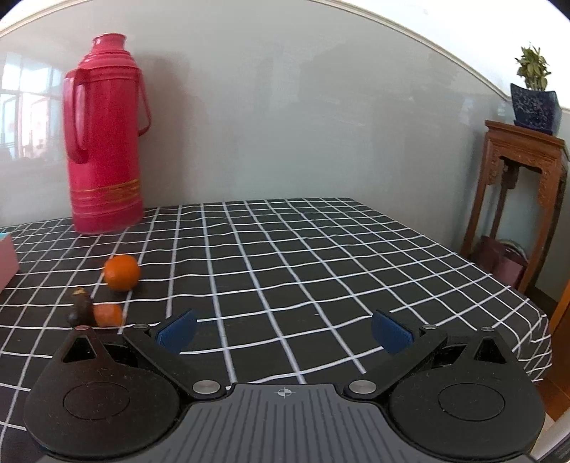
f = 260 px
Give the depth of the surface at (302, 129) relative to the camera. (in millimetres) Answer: Depth: 575 mm.
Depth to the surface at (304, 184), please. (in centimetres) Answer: Roughly 63.0 cm.
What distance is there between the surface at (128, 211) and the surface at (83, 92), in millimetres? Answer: Straight line: 223 mm.
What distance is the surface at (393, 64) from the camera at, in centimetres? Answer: Around 57.1 cm.
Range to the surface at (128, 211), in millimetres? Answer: Estimated at 402 mm.
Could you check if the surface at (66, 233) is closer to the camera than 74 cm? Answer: Yes.
